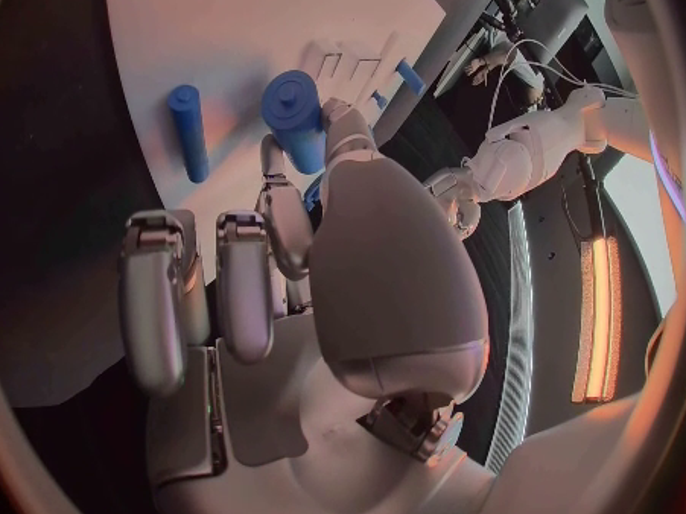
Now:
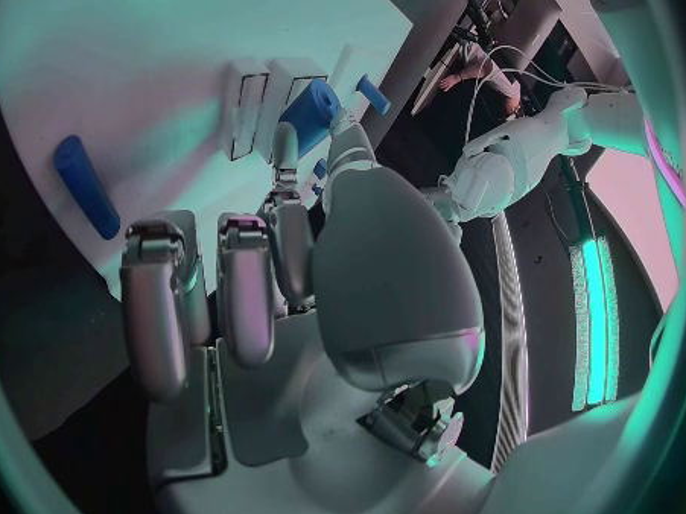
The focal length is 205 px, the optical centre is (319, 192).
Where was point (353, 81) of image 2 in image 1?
[394, 63]
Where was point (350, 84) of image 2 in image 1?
[392, 66]
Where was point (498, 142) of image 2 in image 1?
[518, 131]
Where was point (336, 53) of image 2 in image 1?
[385, 39]
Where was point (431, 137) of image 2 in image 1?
[452, 120]
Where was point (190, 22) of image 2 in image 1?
[292, 5]
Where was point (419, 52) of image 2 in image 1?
[448, 38]
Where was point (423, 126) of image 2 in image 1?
[445, 109]
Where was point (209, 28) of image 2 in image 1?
[303, 12]
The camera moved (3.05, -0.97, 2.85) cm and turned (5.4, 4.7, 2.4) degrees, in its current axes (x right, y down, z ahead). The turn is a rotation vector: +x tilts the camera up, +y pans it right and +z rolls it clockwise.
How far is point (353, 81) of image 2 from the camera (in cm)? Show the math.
Same point in image 1: (394, 63)
Lens distortion: too large to triangulate
Estimated depth ~ 21.4 cm
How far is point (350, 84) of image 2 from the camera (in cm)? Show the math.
Same point in image 1: (392, 66)
Lens distortion: too large to triangulate
Estimated depth ~ 21.2 cm
